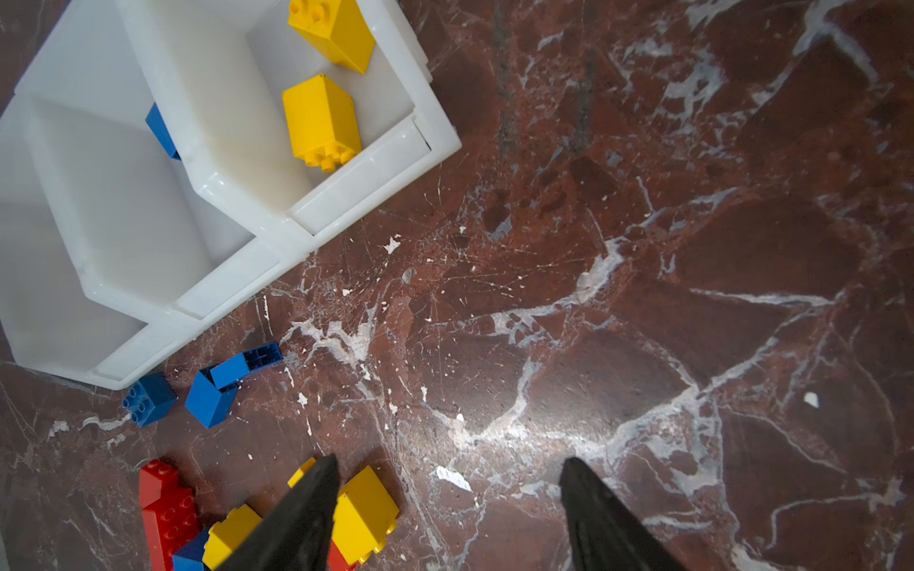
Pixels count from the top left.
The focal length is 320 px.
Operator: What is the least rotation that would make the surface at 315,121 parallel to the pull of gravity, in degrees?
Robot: 89
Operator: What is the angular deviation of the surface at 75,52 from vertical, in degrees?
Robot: 4
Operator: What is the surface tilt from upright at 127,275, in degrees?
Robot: 1
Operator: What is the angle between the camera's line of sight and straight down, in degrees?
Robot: 17
